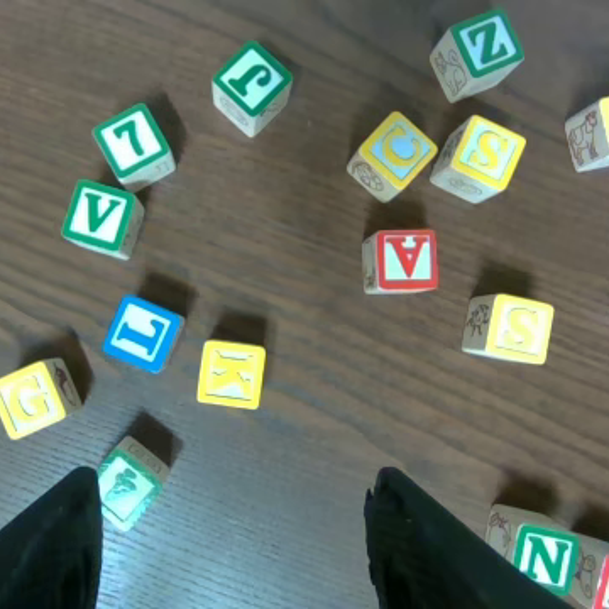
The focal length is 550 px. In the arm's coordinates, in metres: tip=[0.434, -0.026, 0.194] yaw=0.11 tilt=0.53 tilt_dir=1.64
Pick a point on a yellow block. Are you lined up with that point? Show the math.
Yellow block: pixel (232, 361)
Spot straight below the gripper: (220, 401)
Offset right in the image ≈ 0.005 m
Offset up in the image ≈ 0.020 m
Image right, in the arm's axes = (cos(yaw), sin(yaw)) = (cos(0.11), sin(0.11)) = (0.994, 0.110)
Image up, in the arm's axes = (-sin(yaw), cos(yaw)) = (-0.110, 0.994)
Move = offset right × image right + offset up × image up = 0.005 × (0.994, 0.110) + 0.020 × (-0.110, 0.994) = (0.003, 0.020) m
Goal = tip + move = (0.434, -0.026) + (0.003, 0.020) = (0.437, -0.006) m
Distance to move = √(0.003² + 0.020²) = 0.02022 m
Lined up (within 0.02 m)? 0.02022 ≥ 0.02, so no
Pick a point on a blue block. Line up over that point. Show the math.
Blue block: pixel (146, 329)
Spot straight below the gripper: (220, 401)
Offset right in the image ≈ -0.036 m
Offset up in the image ≈ 0.034 m
Image right, in the arm's axes = (cos(yaw), sin(yaw)) = (cos(0.11), sin(0.11)) = (0.994, 0.110)
Image up, in the arm's axes = (-sin(yaw), cos(yaw)) = (-0.110, 0.994)
Move = offset right × image right + offset up × image up = -0.036 × (0.994, 0.110) + 0.034 × (-0.110, 0.994) = (-0.040, 0.030) m
Goal = tip + move = (0.434, -0.026) + (-0.040, 0.030) = (0.394, 0.004) m
Distance to move = √((-0.040)² + 0.030²) = 0.050 m
Already lined up (within 0.02 m)? 0.050 ≥ 0.02, so no
